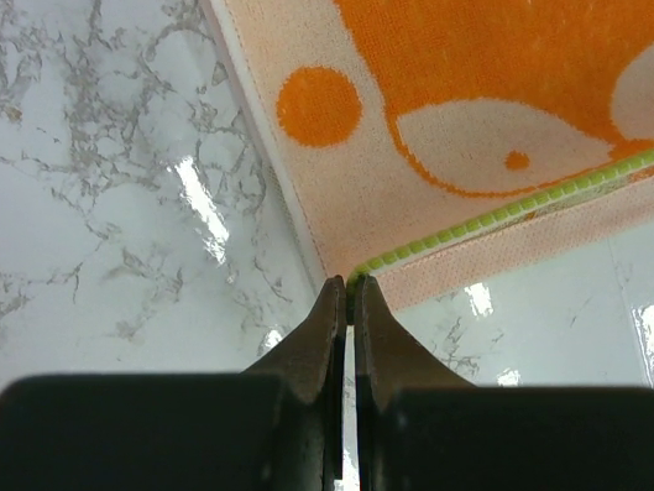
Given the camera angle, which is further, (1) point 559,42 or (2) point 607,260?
(2) point 607,260

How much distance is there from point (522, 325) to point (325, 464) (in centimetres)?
18.7

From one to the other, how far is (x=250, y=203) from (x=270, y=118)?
0.112 feet

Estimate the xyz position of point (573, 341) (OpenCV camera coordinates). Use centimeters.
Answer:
(11.8, 4.6, 22.5)

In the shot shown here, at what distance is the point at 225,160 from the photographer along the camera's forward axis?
18.8 centimetres

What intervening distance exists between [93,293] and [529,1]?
0.665ft

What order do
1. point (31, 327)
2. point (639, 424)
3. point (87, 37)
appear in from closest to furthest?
point (639, 424) < point (87, 37) < point (31, 327)

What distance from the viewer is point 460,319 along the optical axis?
216 mm

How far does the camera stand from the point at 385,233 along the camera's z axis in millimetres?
195

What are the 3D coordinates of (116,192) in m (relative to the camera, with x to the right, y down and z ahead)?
(-0.079, -0.020, 0.188)

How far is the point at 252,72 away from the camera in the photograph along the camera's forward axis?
0.581 feet

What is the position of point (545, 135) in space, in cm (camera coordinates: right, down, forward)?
(8.8, -4.4, 18.7)

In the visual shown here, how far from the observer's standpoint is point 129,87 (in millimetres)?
178

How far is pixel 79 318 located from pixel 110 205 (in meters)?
0.048

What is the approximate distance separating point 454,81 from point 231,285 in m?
0.120

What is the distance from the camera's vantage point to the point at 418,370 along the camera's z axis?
0.266 feet

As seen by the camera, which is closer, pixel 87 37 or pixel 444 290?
pixel 87 37

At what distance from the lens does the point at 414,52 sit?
17.6 cm

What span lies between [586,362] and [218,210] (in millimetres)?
187

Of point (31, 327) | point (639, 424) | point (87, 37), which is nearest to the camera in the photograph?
point (639, 424)

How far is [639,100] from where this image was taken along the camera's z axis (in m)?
0.186

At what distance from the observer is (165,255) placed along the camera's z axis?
0.643ft

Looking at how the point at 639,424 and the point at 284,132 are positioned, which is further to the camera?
the point at 284,132
